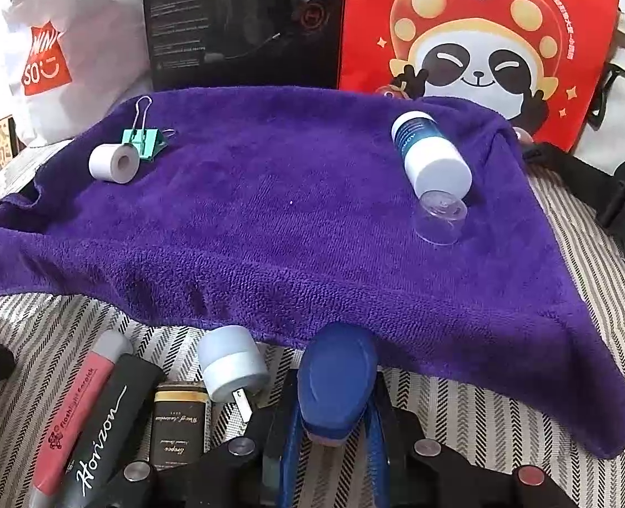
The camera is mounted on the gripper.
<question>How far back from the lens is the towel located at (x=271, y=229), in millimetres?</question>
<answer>180mm</answer>
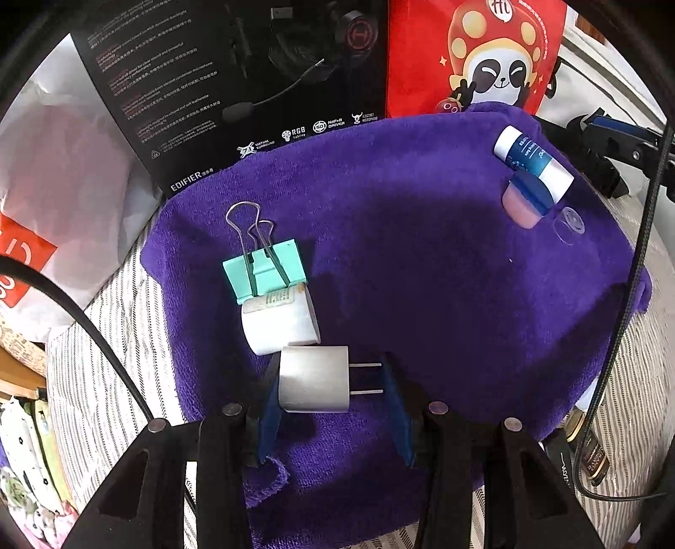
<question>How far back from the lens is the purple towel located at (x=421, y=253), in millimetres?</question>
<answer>147mm</answer>
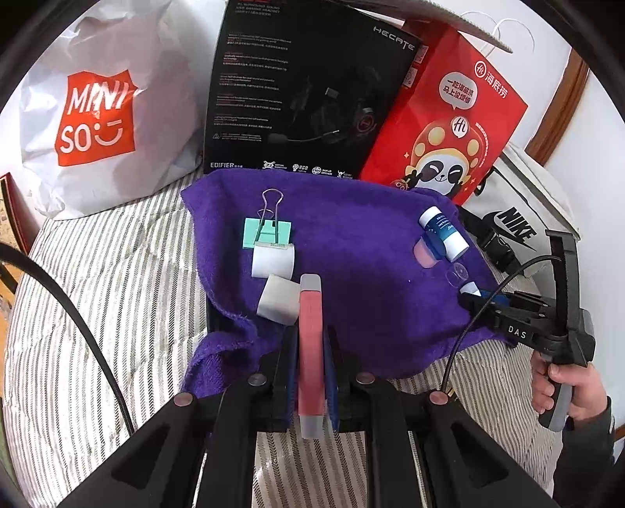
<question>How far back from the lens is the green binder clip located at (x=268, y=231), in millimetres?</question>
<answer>206mm</answer>
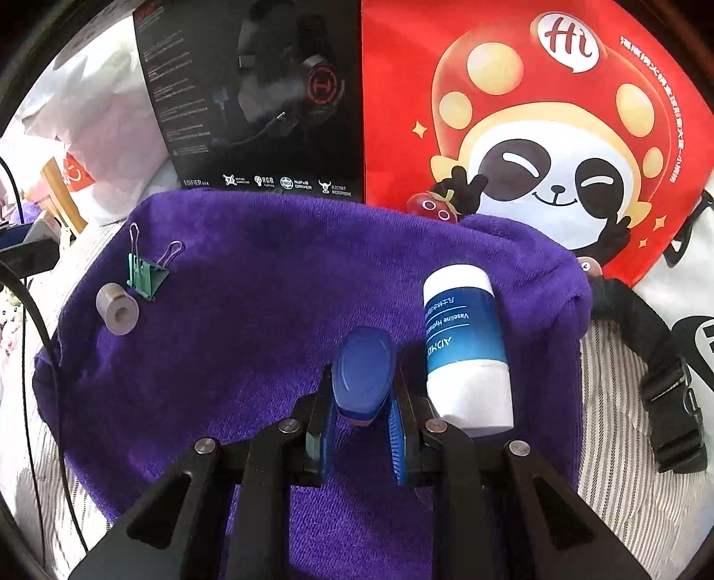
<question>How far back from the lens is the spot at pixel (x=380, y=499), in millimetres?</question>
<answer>96mm</answer>
